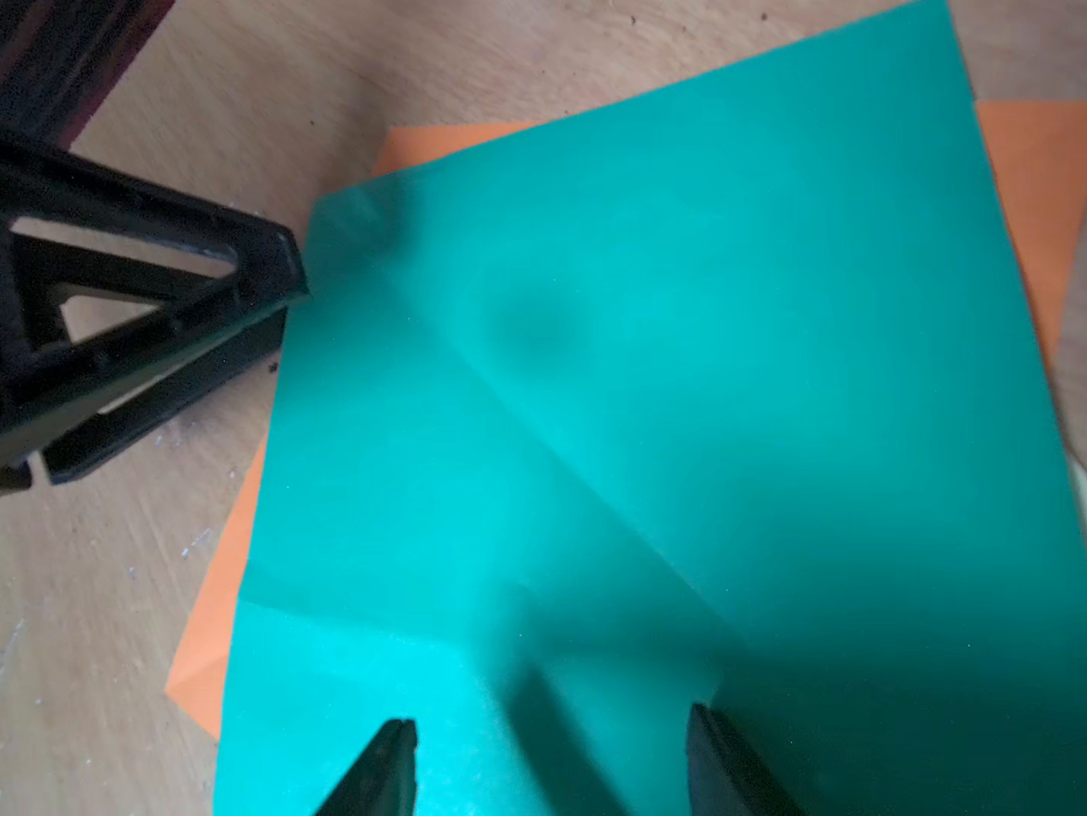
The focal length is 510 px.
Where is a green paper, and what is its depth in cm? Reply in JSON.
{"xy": [664, 445], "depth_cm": 11.2}
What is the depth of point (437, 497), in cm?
13.0
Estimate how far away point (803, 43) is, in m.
0.124
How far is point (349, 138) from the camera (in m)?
0.187
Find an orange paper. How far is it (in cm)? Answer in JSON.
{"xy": [1044, 138], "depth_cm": 10.0}
